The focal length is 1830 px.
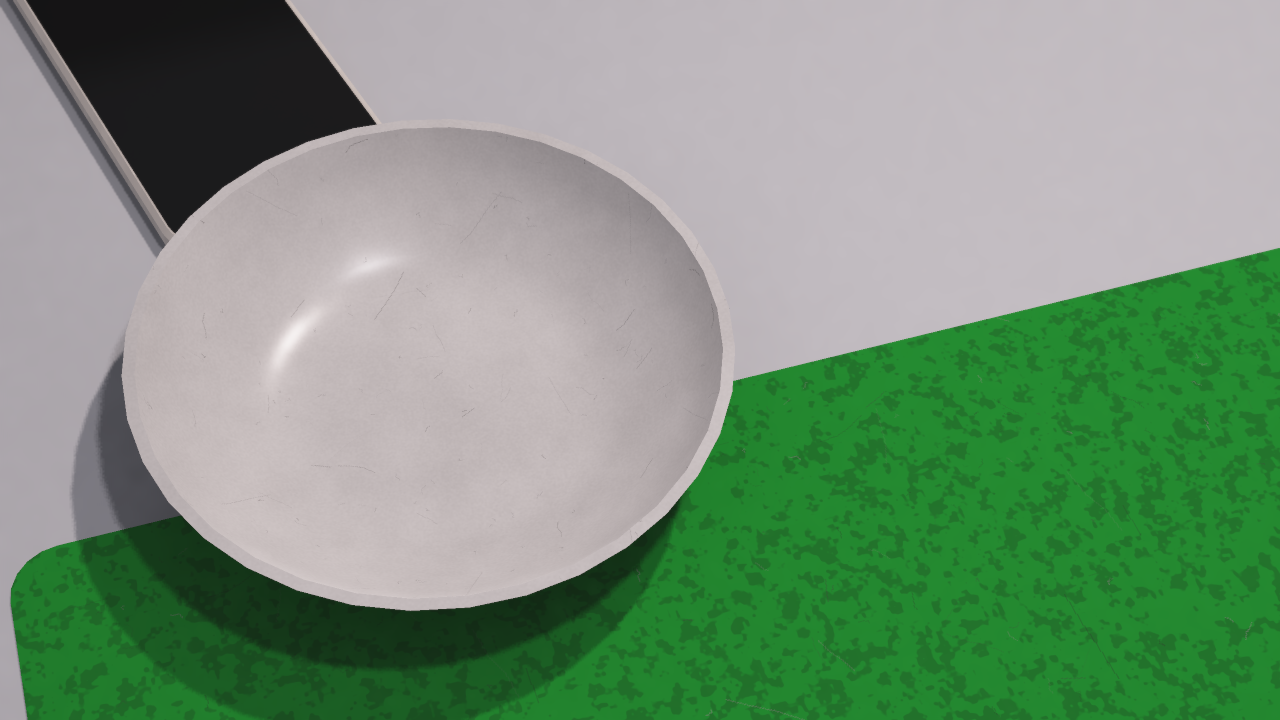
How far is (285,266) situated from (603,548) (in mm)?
128

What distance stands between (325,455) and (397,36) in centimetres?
15.4

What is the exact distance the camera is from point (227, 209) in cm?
47.1

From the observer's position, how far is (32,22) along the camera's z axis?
0.539 meters

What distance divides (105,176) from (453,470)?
0.143 m

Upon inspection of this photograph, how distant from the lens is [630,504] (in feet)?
1.434

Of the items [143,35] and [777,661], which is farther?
[143,35]

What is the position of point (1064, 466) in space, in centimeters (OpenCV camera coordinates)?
(11.0, 2.7, 47.2)

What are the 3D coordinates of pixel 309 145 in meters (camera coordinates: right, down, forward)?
(-0.087, -0.057, 0.482)

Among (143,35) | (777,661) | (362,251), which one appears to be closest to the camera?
(777,661)

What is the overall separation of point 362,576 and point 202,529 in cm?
3.9

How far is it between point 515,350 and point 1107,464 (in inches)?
6.16

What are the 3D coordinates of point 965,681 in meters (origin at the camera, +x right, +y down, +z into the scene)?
(0.077, 0.076, 0.434)

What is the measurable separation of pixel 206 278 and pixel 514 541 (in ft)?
0.347

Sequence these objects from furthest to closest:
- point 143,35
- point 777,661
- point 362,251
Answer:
1. point 143,35
2. point 362,251
3. point 777,661

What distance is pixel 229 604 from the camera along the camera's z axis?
0.437m

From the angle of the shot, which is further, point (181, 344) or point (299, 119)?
point (299, 119)

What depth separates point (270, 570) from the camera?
16.02 inches

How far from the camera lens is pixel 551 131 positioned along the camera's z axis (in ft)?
1.749

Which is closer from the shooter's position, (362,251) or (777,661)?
(777,661)

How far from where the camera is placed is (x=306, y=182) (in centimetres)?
48.3

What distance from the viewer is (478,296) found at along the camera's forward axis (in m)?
0.490

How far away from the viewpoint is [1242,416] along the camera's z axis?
48.4 centimetres
